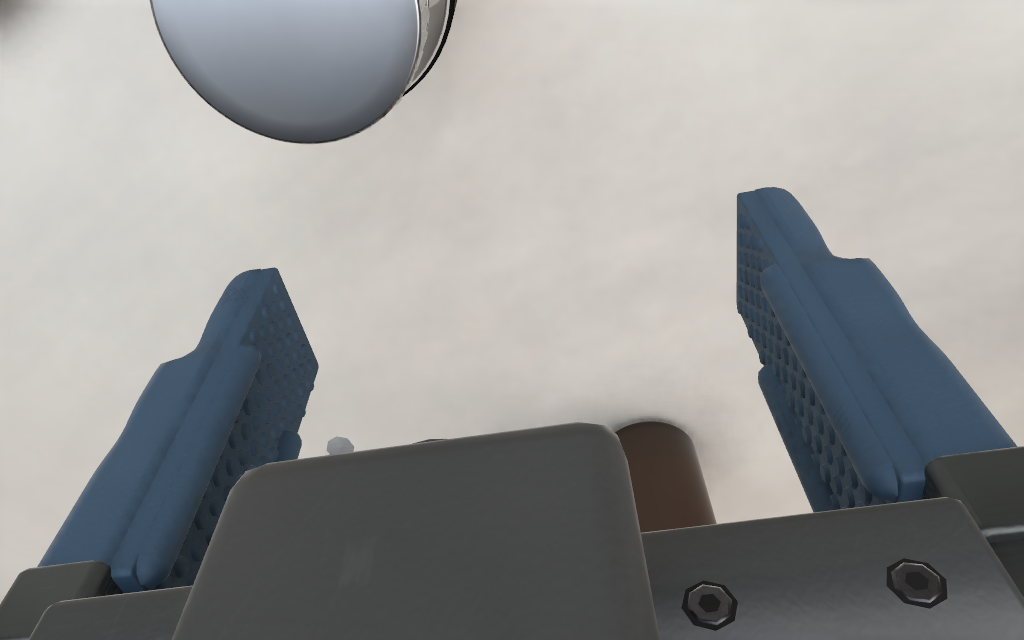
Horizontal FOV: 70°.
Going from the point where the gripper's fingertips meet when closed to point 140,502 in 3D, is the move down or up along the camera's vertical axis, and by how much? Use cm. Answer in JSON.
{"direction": "down", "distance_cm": 3.3}

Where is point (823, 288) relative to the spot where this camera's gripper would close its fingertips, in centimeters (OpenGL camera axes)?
(4.9, -0.3, 4.4)

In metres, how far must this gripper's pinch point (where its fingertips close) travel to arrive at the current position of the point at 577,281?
0.201

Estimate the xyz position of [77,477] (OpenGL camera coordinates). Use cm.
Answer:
(-25.8, -9.4, -43.6)

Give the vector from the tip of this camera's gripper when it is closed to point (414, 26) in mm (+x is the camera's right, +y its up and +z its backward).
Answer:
(-21, 57, -4)

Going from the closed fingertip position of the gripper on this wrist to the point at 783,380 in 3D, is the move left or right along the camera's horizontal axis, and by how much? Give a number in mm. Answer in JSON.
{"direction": "right", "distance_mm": 47}

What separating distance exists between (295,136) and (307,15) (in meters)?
0.029

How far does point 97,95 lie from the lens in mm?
302

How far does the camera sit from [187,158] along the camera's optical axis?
0.318 m

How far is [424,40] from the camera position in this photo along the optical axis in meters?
0.170

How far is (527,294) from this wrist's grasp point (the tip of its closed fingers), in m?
0.203

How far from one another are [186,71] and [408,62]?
51 millimetres

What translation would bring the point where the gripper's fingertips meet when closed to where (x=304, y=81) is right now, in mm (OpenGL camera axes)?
(-48, 48, -11)

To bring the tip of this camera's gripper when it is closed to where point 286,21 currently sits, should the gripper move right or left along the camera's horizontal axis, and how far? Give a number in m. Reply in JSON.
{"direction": "left", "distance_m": 0.050}

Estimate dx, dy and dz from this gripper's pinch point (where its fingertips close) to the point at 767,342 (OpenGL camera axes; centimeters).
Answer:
(4.7, -1.2, 2.3)

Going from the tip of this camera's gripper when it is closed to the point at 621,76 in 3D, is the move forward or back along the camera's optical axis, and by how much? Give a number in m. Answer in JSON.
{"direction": "forward", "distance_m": 0.140}

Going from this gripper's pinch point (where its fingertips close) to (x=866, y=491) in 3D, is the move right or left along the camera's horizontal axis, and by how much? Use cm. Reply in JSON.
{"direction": "right", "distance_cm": 4.6}

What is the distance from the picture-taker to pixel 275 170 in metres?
0.322

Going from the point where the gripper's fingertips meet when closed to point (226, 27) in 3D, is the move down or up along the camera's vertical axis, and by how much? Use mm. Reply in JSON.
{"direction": "up", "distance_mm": 57}

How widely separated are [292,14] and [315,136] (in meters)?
0.028
